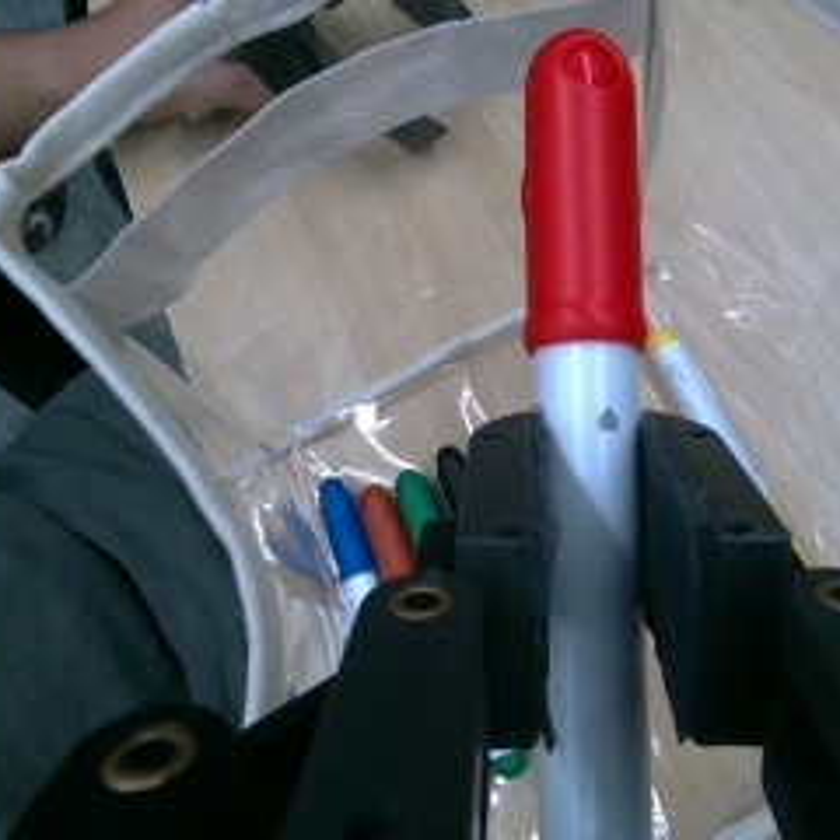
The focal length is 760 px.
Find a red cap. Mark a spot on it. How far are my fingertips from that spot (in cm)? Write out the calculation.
Where the fingertips would meet: pixel (583, 478), depth ≈ 11.2 cm
Red cap: pixel (579, 190), depth ≈ 11.6 cm
Forward = object depth - fingertip depth = 11.6 - 11.2 = 0.4 cm
Right of the fingertips ≈ 0.0 cm
Down from the fingertips ≈ -4.4 cm
Straight-line distance = √(forward² + right² + down²) = √(0.4² + 0.0² + (-4.4)²) = 4.4 cm
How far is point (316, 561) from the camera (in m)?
0.340
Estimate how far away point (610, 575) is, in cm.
9.8
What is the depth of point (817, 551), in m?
0.325
